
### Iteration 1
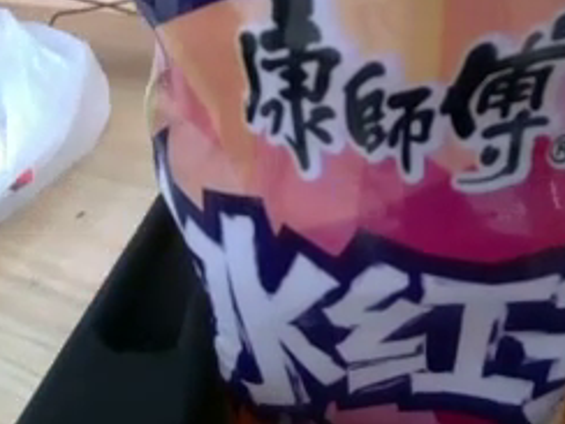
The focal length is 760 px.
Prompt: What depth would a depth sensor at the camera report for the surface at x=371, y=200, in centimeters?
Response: 6.6 centimeters

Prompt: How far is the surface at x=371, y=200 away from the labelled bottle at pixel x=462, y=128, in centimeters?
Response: 1.0 centimeters


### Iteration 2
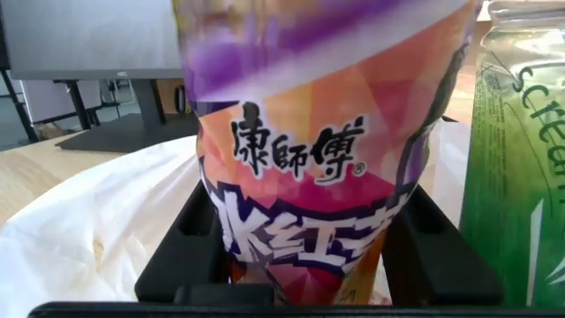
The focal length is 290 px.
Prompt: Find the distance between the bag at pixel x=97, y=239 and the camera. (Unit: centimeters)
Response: 15.4 centimeters

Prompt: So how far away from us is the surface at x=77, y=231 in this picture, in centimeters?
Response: 15.0 centimeters

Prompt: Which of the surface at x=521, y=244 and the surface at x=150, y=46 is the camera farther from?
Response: The surface at x=150, y=46


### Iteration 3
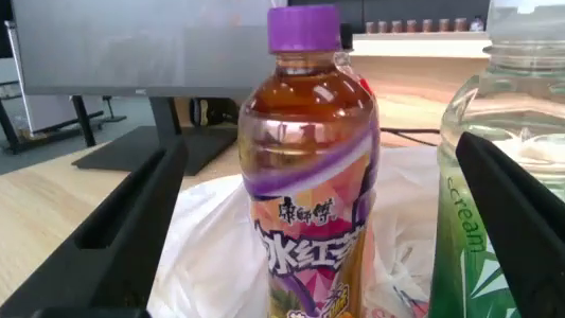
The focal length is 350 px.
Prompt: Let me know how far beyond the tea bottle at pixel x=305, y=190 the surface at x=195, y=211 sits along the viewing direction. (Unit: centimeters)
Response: 13.0 centimeters

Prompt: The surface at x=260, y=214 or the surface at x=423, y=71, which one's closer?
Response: The surface at x=260, y=214

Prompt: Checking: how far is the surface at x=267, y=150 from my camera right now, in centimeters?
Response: 13.2 centimeters


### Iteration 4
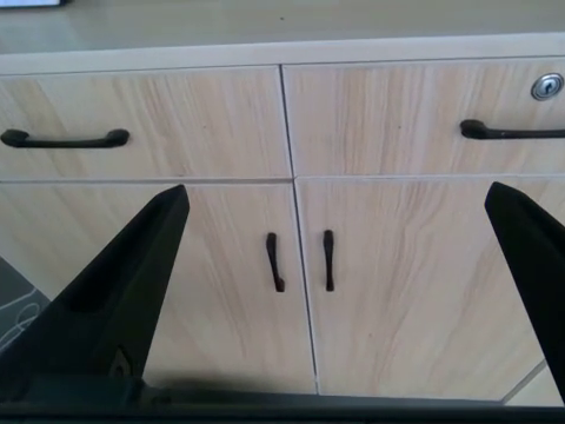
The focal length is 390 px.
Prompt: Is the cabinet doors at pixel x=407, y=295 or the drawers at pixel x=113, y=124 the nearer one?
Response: The drawers

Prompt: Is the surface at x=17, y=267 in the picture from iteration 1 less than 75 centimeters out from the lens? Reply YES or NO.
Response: YES

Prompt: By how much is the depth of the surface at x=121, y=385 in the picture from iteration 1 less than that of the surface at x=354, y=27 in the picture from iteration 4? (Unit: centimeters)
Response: 23.2 centimeters

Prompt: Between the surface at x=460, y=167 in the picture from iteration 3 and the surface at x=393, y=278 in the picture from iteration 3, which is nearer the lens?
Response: The surface at x=460, y=167 in the picture from iteration 3

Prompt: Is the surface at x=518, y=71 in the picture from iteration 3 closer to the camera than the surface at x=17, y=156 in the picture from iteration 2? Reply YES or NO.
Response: YES

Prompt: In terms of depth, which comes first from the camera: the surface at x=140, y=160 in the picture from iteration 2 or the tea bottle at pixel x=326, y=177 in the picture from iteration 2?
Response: The tea bottle at pixel x=326, y=177 in the picture from iteration 2

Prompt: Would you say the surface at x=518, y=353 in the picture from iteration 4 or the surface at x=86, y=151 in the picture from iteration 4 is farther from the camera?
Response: The surface at x=518, y=353 in the picture from iteration 4

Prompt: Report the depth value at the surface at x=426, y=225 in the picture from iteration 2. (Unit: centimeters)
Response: 8.7 centimeters

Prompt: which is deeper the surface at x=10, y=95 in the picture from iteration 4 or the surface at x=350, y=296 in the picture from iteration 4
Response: The surface at x=350, y=296 in the picture from iteration 4

